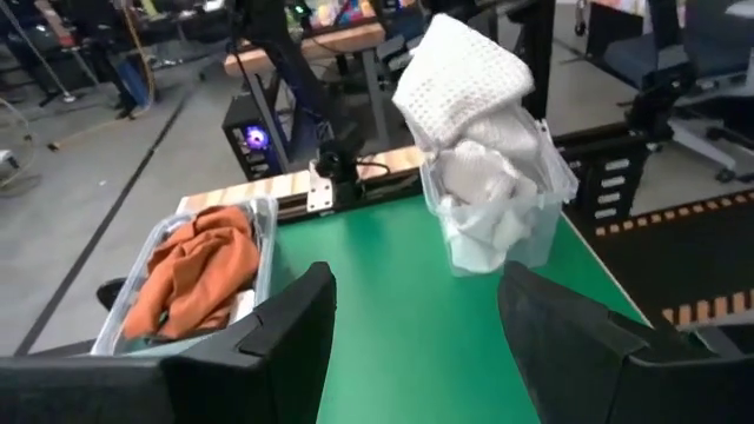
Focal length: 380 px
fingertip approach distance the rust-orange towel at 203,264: 33 cm.
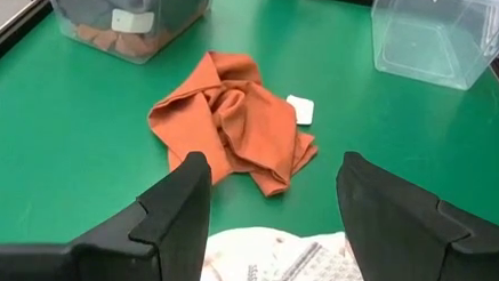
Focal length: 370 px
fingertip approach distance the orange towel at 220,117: 28 cm.
